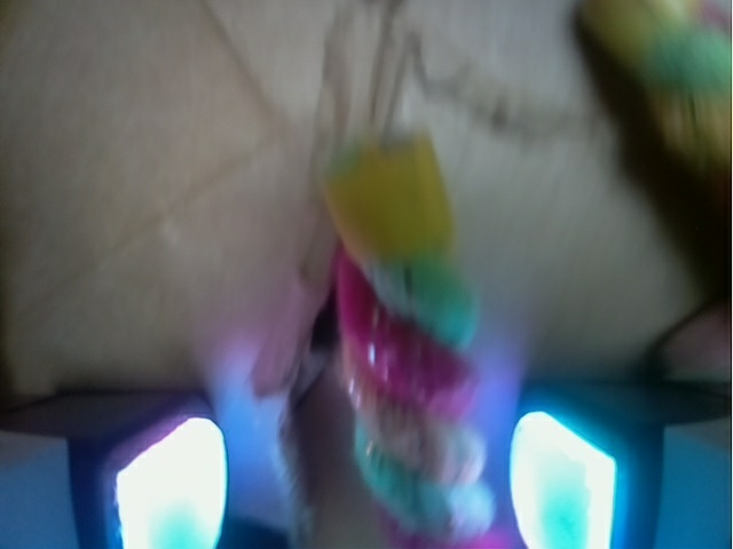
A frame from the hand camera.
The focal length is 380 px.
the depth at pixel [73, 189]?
6.2 centimeters
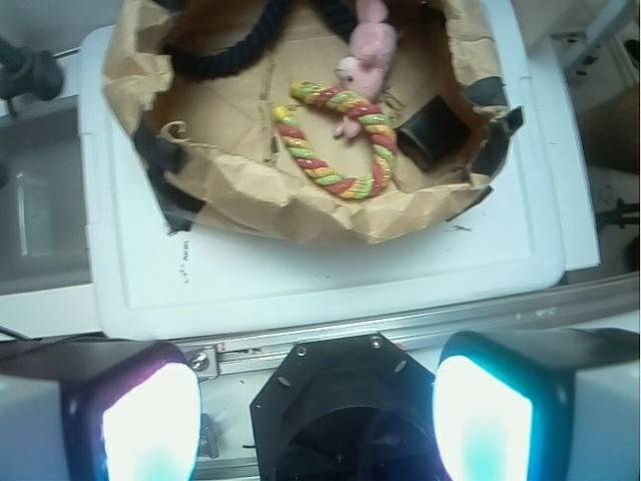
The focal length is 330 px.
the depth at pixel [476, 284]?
28.8 centimeters
